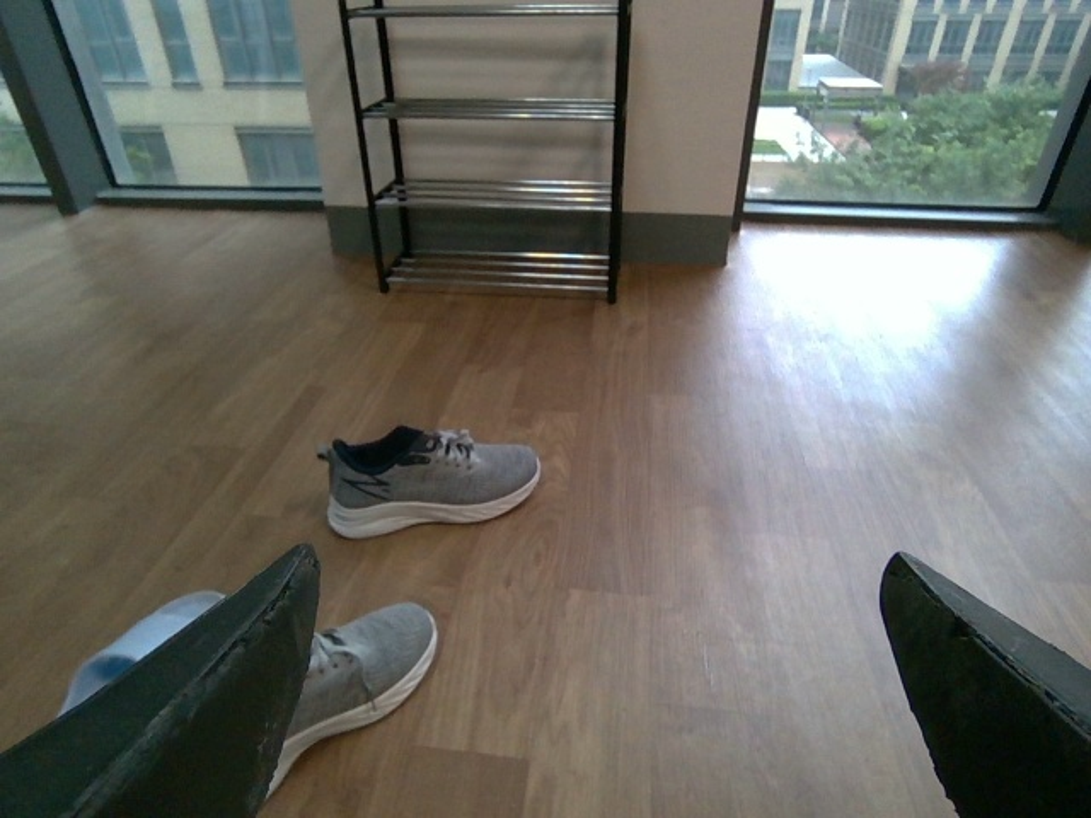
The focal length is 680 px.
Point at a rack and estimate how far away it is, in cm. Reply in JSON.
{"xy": [411, 256], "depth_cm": 165.7}
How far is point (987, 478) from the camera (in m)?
0.925
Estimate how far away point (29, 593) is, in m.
0.766
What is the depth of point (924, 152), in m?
1.827
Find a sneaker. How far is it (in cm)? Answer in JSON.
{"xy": [406, 478], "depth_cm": 80.6}
